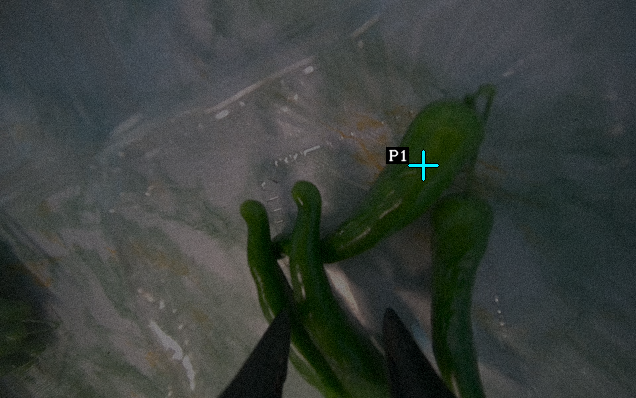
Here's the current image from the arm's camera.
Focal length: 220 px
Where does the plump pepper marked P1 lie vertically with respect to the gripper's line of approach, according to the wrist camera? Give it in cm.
Up 6.3 centimeters
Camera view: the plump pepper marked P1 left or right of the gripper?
Right
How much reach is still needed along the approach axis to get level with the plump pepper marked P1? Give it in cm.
0.7 centimeters
